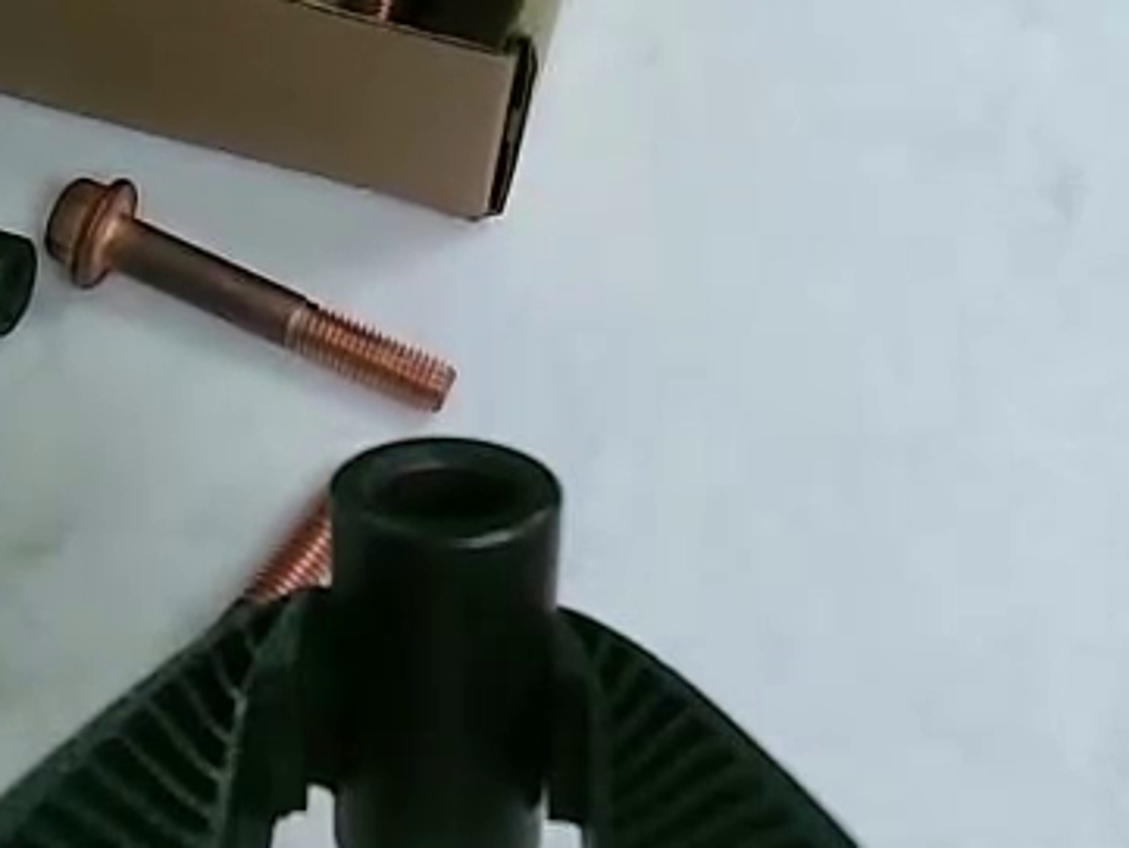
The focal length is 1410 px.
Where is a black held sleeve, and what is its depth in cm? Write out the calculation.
Position in the image: (448, 564)
Edges: (345, 671), (555, 671)
Apparent size = 555 - 345 = 210 px
Actual size ~ 1.9 cm
Depth = focal length * actual size / apparent size = 1410 * 1.9 / 210 = 12.8 cm
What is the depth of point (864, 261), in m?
0.270
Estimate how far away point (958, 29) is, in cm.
29.1
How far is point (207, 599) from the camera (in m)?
0.236
